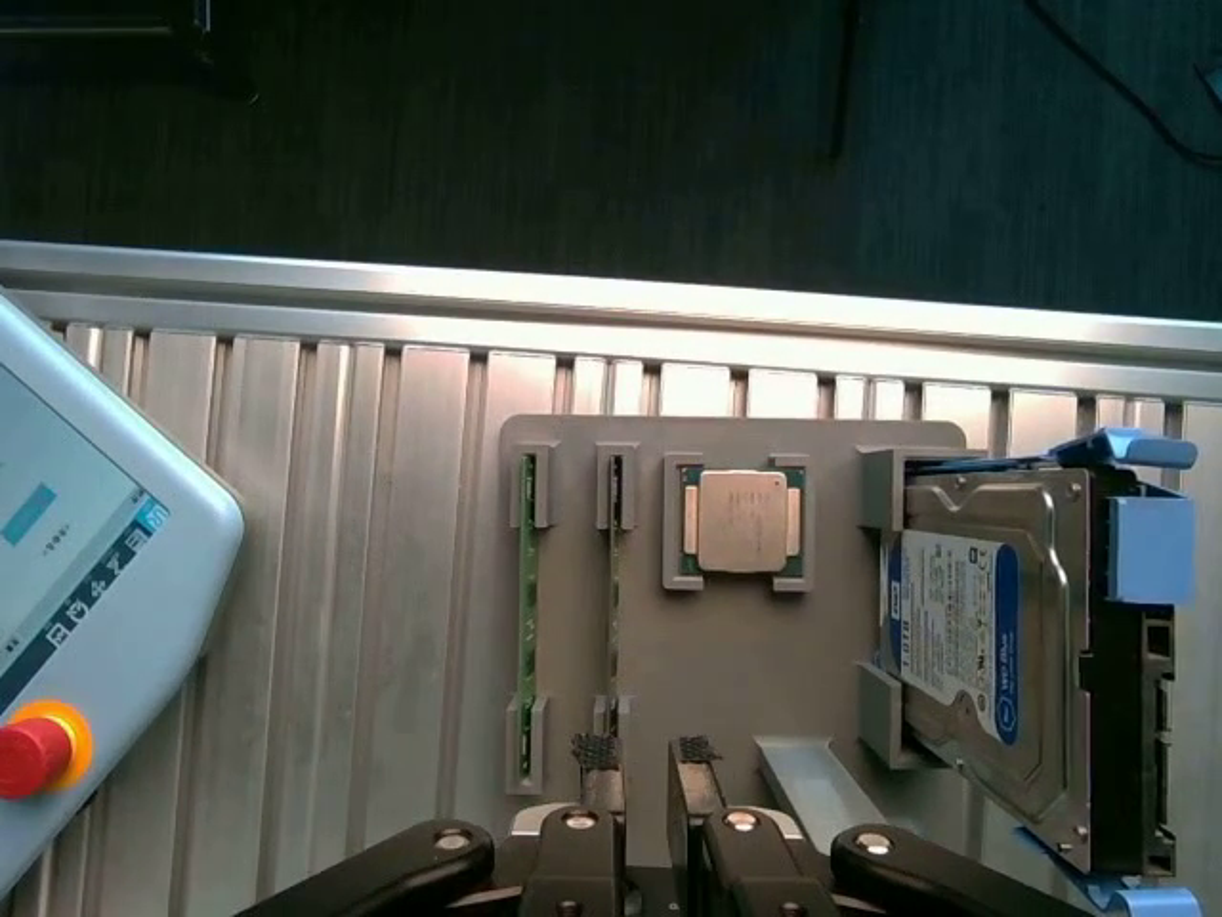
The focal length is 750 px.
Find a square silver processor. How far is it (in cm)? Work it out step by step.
Pixel: (745, 505)
Endpoints: (742, 470), (742, 572)
Apparent span = 572 − 470 = 102 px
Actual span ≈ 4.3 cm
Depth = focal length × actual span / apparent span = 750 × 4.3 / 102 = 31.6 cm
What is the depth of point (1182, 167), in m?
1.231
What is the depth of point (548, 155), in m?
1.211
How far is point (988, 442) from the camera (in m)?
0.343
